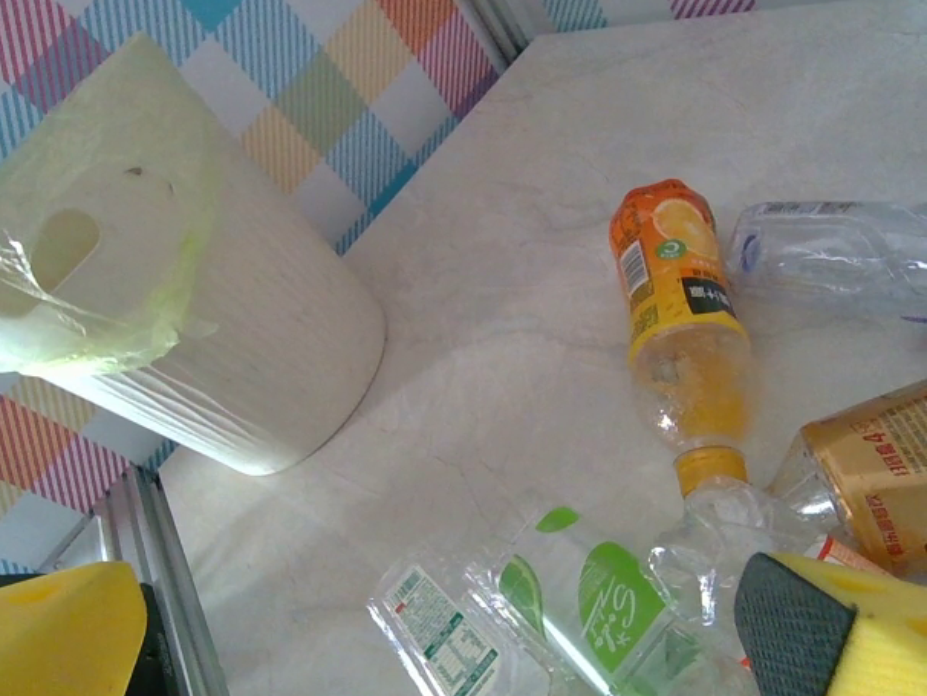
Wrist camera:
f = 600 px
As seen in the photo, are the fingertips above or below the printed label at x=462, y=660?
above
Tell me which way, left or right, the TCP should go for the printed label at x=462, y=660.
right
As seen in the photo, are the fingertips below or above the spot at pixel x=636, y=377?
below
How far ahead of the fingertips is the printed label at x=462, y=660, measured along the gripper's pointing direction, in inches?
4.8
